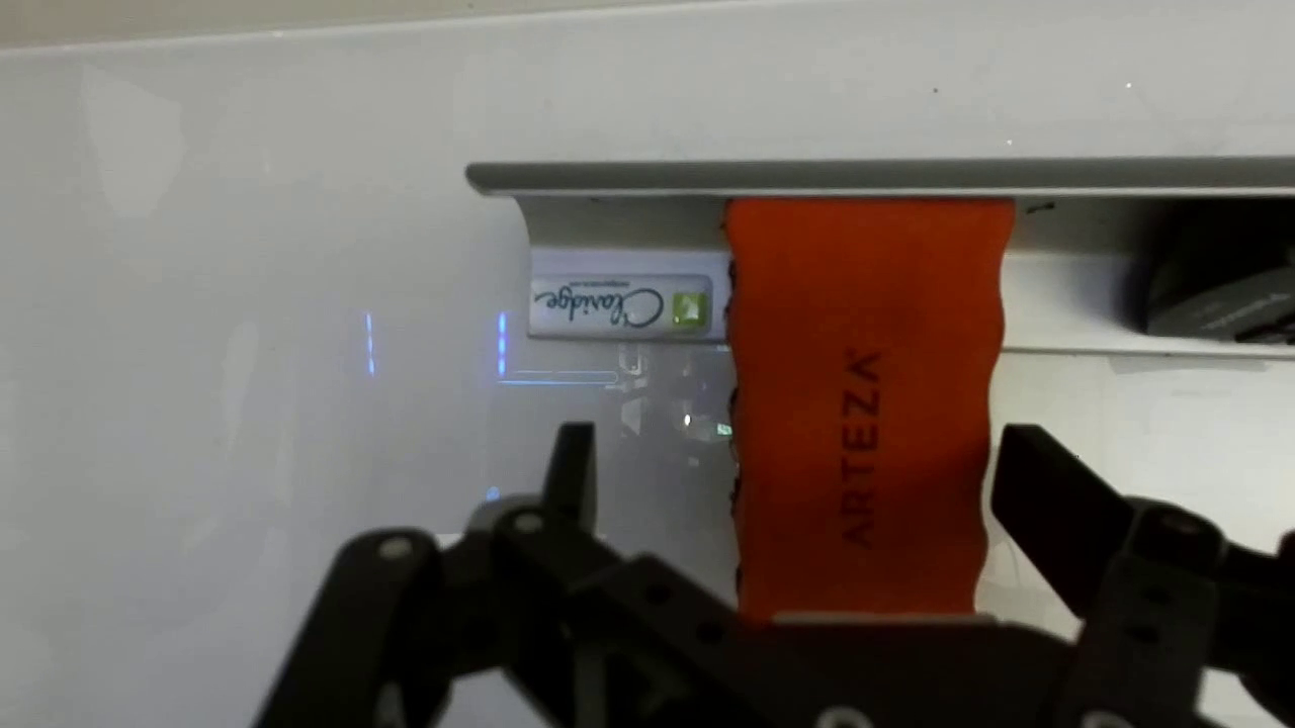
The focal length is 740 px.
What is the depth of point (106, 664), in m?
0.24
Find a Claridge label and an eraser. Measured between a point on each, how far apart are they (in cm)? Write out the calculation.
Claridge label: at (621, 305), depth ≈ 20.4 cm
Eraser: at (865, 405), depth ≈ 15.2 cm
Difference in the image plane ≈ 5.8 cm
Depth difference = 20.4 - 15.2 = 5.2 cm
Distance = √(difference in the image plane² + depth difference²) = √(5.8² + 5.2²) = 7.8 cm
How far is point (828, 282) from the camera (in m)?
0.15
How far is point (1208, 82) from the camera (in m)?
0.19
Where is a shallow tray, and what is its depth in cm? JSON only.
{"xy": [881, 174], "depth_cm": 14.7}
